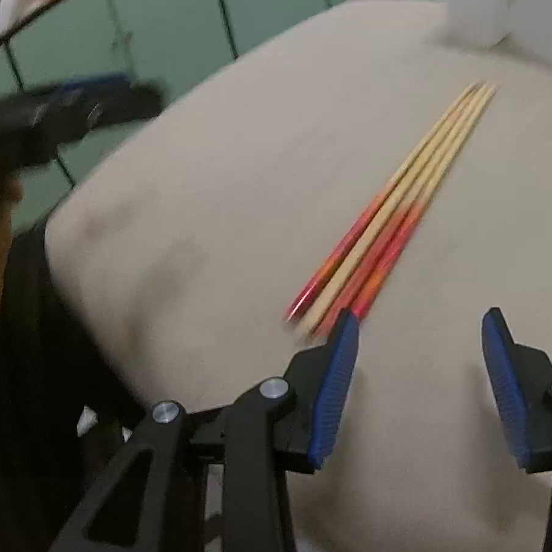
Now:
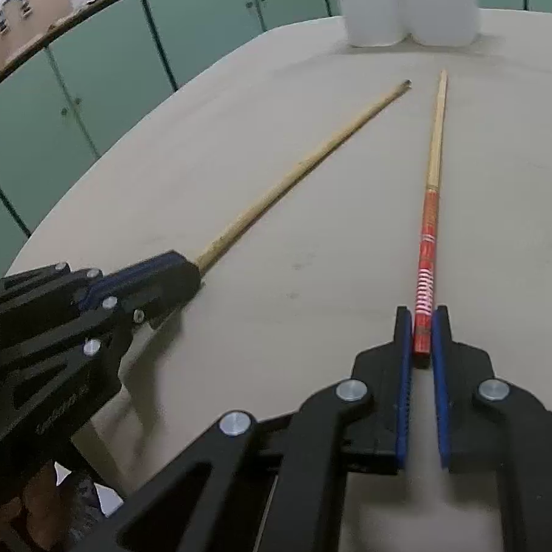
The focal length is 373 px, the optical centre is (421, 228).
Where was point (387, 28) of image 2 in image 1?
[487, 31]
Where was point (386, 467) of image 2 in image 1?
on the gripper
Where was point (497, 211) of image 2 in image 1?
out of view
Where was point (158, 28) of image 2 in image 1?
out of view
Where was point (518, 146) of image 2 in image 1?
out of view
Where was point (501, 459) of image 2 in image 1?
on the gripper
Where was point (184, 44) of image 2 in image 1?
out of view
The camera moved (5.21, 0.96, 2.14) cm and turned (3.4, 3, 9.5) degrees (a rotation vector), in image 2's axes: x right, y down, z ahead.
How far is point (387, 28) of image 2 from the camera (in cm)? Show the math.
In image 1: (487, 31)
Lens distortion: too large to triangulate
Estimated depth ≈ 34.6 cm
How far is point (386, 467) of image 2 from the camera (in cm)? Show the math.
In image 1: it moves with the camera, so can't triangulate
Estimated depth ≈ 6.4 cm
